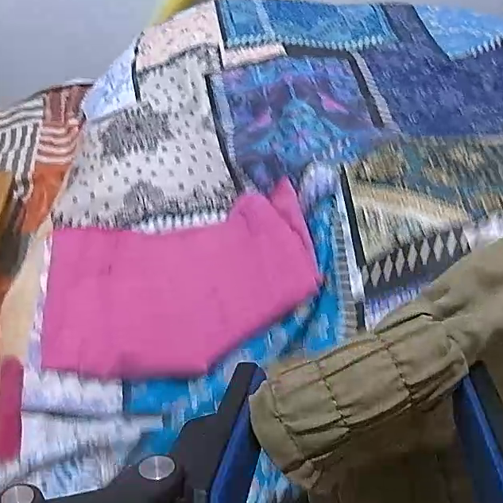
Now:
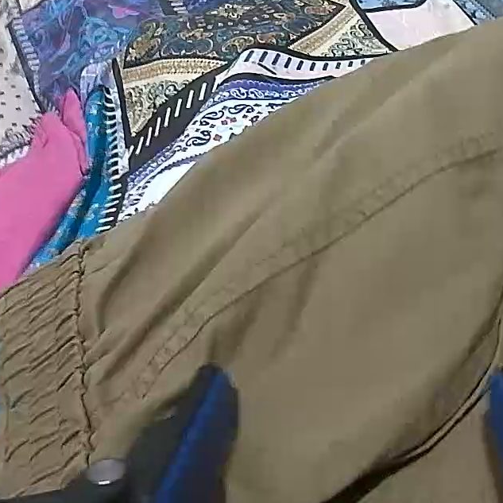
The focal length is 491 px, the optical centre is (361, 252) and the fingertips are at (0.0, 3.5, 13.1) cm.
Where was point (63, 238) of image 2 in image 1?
[286, 343]
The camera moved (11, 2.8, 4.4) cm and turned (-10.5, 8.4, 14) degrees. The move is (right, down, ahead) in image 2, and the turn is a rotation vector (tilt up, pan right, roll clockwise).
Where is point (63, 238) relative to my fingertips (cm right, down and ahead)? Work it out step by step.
Same point in image 1: (286, 343)
Lens distortion: too large to triangulate
Depth ≈ 28.8 cm
Right of the camera ≈ -20.2 cm
Down from the camera ≈ -0.9 cm
Offset = (right, down, depth) − fingertips = (-20.2, -0.9, 28.8) − (0.0, 3.5, 13.1) = (-20.2, -4.4, 15.7) cm
Between the fingers? no
